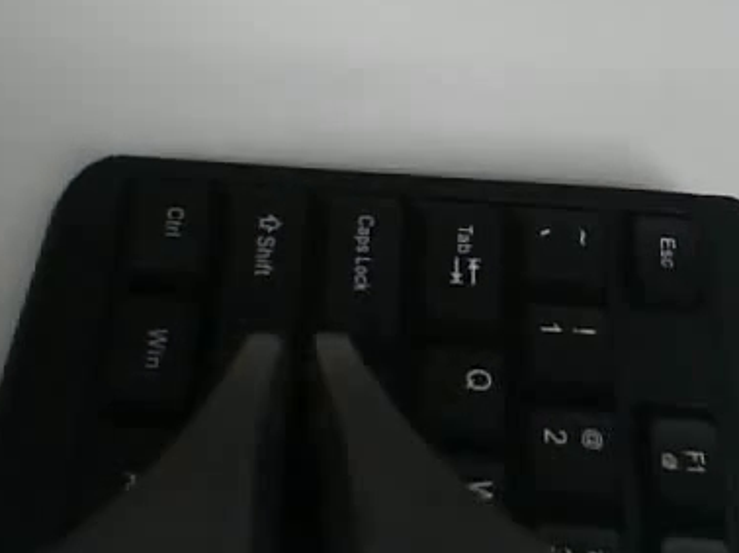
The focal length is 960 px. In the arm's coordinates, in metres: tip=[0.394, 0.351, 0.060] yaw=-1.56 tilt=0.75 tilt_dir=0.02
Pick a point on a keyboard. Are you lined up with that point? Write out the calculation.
Keyboard: at (569, 337)
Where the gripper would land, going straight down: (287, 497)
Error right in the image ≈ 0.050 m
Error up in the image ≈ 0.026 m
Image right, in the arm's axes = (cos(yaw), sin(yaw)) = (cos(-1.56), sin(-1.56)) = (0.011, -1.000)
Image up, in the arm's axes = (-sin(yaw), cos(yaw)) = (1.000, 0.011)
Move = error right · image right + error up · image up = 0.050 · (0.011, -1.000) + 0.026 · (1.000, 0.011) = (0.027, -0.050) m
New position = tip + move = (0.394, 0.351) + (0.027, -0.050) = (0.421, 0.301) m
Length of the move = √(0.027² + (-0.050)²) = 0.057 m
Lined up (within 0.02 m)? 0.057 ≥ 0.02, so no
